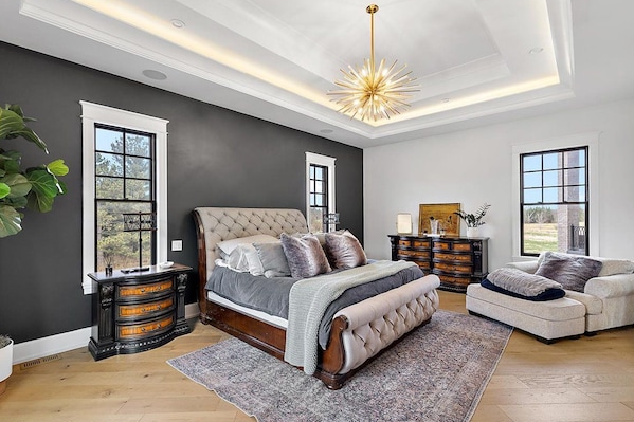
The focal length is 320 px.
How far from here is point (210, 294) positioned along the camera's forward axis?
3772mm

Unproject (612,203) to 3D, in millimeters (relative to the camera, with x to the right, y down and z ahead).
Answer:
(4096, -101, 4469)

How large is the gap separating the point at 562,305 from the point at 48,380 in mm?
4792

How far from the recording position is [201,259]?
3926mm

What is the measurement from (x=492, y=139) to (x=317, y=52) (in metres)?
3.50

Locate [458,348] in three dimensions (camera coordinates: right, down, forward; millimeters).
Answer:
(1387, 1349, 3130)

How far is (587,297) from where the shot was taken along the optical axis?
350 centimetres

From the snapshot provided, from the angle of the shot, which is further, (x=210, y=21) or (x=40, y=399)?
(x=210, y=21)

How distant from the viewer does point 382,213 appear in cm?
694

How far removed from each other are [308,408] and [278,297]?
3.02ft

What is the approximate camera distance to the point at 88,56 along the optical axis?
3041 millimetres

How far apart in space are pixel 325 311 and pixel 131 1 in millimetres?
3105

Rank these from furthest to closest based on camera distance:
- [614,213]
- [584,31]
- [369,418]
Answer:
1. [614,213]
2. [584,31]
3. [369,418]

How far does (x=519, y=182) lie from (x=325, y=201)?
132 inches

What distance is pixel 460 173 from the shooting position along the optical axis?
5867mm

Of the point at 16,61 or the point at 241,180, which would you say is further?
the point at 241,180

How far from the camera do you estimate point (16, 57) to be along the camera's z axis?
9.35 ft

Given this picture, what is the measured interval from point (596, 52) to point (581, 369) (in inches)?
114

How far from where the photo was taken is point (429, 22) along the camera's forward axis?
10.7 ft

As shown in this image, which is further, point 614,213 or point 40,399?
point 614,213

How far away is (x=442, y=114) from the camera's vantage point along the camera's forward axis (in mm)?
5313

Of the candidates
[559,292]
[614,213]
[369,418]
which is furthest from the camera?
[614,213]

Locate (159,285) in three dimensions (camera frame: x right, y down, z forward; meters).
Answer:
(-1.61, 0.75, 3.22)
